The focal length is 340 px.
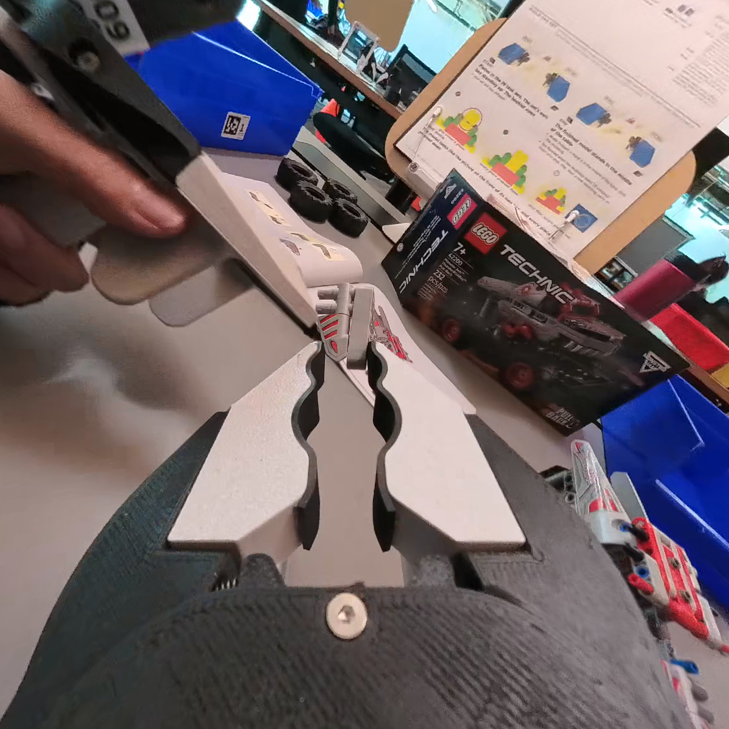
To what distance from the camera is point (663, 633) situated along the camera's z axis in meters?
0.18

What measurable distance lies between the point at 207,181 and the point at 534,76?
547 mm

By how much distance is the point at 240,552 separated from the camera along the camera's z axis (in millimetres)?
60

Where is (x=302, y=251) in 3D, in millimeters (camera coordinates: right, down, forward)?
(-63, -110, 337)

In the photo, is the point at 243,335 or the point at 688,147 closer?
the point at 243,335

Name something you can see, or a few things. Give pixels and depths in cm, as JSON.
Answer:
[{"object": "blue bin", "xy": [236, 126], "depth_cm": 44.0}, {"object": "black set box", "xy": [513, 304], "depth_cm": 38.7}, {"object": "poster", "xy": [580, 99], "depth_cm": 46.3}]

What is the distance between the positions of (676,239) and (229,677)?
9.587ft

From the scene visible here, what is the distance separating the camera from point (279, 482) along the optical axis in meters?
0.07

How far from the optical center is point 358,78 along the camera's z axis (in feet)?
5.57

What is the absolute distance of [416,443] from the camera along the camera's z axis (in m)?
0.09

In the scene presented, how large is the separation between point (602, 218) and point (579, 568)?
52.1 cm

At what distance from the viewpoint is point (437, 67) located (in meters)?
4.42

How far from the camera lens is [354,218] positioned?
47.7 cm

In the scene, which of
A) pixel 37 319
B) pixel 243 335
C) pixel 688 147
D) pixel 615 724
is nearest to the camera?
pixel 615 724

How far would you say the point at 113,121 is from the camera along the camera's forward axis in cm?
10.5

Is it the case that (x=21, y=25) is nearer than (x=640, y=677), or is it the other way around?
(x=640, y=677)

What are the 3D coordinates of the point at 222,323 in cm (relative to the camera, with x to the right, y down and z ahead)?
(-10.5, -3.0, 24.7)

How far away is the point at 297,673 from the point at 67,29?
0.538 ft
